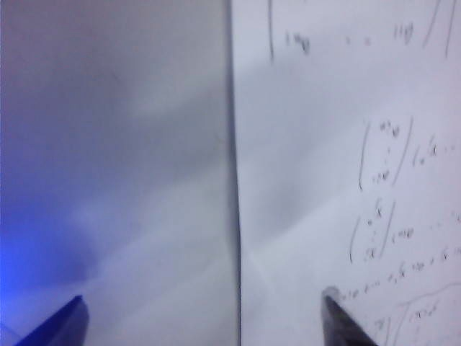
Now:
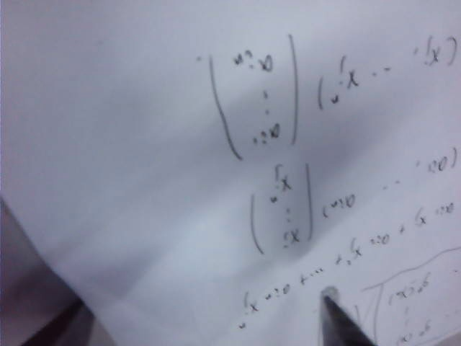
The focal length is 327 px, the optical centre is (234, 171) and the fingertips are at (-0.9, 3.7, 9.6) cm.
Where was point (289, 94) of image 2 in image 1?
[400, 153]
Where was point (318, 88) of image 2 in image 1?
[415, 152]
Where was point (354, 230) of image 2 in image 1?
[405, 256]
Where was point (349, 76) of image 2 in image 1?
[433, 148]
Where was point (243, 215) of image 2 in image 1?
[350, 229]
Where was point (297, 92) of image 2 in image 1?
[405, 152]
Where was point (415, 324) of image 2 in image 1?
[420, 342]
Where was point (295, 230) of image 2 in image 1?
[374, 248]
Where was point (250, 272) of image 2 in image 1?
[339, 274]
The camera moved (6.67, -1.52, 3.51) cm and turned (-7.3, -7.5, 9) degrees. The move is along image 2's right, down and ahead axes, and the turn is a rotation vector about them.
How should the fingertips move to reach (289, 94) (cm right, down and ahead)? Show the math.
Match in image 1: (400, 153)
Lens distortion: small
With the camera's turn undone = (400, 153) rotated by (7.3, 7.5, -9) degrees = (453, 75)
Parallax in x = 453 − 289 = 164 px
Pixels from centre = 453 − 234 = 219 px
Depth = (focal length × move right − pixels from centre × move ahead) / parallax = (327 × 6.67 − 219 × 3.51) / 164 = (2181.09 − 768.69) / 164 = 1412.4 / 164 = 8.6 cm
Right of the camera = (x − centre x) × depth / focal length = (289 − 234) × 8.6 / 327 = 1.4 cm
Down from the camera = (y − centre y) × depth / focal length = (94 − 171) × 8.6 / 327 = -2.0 cm
Offset = (right, down, depth) − fingertips = (1.4, -2.0, 8.6) − (-0.9, 3.7, 9.6) = (2.3, -5.7, -1.0) cm
Is that point where the fingertips would close? no
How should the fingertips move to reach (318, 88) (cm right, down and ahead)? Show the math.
Match in image 1: (415, 152)
Lens distortion: small
With the camera's turn undone = (415, 152) rotated by (7.3, 7.5, -9) degrees = (471, 71)
Parallax in x = 471 − 318 = 153 px
Pixels from centre = 471 − 234 = 237 px
Depth = (focal length × move right − pixels from centre × move ahead) / parallax = (327 × 6.67 − 237 × 3.51) / 153 = (2181.09 − 831.87) / 153 = 1349.22 / 153 = 8.8 cm
Right of the camera = (x − centre x) × depth / focal length = (318 − 234) × 8.8 / 327 = 2.3 cm
Down from the camera = (y − centre y) × depth / focal length = (88 − 171) × 8.8 / 327 = -2.2 cm
Offset = (right, down, depth) − fingertips = (2.3, -2.2, 8.8) − (-0.9, 3.7, 9.6) = (3.2, -5.9, -0.8) cm
Is that point where the fingertips would close? no
